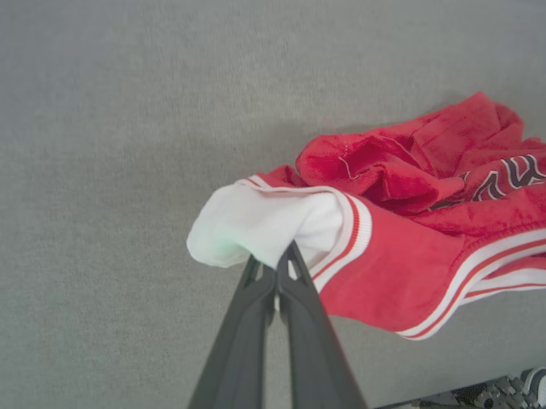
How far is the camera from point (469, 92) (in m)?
0.320

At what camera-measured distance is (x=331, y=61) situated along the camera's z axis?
30.0 centimetres

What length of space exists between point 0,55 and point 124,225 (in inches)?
8.69

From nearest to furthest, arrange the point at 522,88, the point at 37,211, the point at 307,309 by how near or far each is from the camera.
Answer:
the point at 307,309, the point at 37,211, the point at 522,88

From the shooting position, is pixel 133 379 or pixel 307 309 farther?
pixel 133 379

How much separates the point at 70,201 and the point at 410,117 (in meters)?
0.361

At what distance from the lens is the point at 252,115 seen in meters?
0.284

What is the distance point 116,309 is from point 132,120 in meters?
0.181

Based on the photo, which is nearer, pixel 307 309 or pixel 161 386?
pixel 307 309

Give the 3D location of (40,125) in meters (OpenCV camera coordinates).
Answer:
(-0.224, -0.076, 0.263)

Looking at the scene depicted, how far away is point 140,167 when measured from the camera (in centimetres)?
26.8

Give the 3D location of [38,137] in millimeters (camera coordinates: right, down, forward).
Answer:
(-224, -64, 262)

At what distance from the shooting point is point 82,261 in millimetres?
258

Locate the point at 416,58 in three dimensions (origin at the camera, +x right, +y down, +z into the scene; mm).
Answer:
(171, -175, 315)

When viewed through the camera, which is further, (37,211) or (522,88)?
(522,88)

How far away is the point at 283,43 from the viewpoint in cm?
29.6

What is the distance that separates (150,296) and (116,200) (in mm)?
96

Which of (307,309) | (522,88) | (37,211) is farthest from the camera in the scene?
(522,88)

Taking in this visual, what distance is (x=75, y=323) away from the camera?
0.849 feet

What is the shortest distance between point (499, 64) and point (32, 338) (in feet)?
1.989

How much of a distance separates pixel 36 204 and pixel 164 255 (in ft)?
0.419

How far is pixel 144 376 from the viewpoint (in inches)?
10.39

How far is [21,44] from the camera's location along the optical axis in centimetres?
27.1
